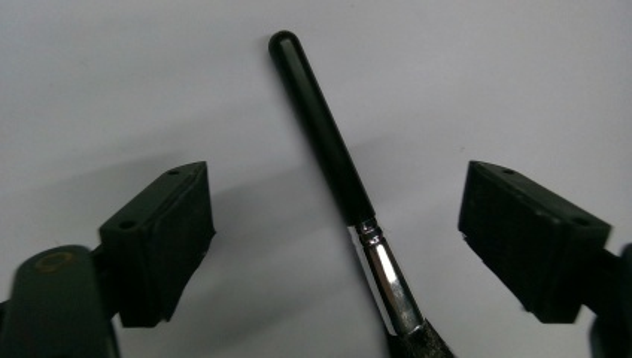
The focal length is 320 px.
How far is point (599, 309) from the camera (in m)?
0.063
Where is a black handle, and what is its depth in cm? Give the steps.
Location: (286, 48)
Opposite edges: (278, 34), (362, 222)
Apparent size = sqrt((362 - 278)^2 + (222 - 34)^2) = 206 px
Real size: about 7.4 cm
Depth = focal length * real size / apparent size = 320 * 7.4 / 206 = 11.5 cm
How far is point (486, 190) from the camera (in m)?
0.085
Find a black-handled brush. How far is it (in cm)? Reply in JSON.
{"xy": [415, 340], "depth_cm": 12.0}
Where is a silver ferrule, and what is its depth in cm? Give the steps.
Location: (403, 316)
Opposite edges: (358, 226), (409, 332)
Apparent size = sqrt((409 - 358)^2 + (332 - 226)^2) = 118 px
Real size: about 4.5 cm
Depth = focal length * real size / apparent size = 320 * 4.5 / 118 = 12.2 cm
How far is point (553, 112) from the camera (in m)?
0.161
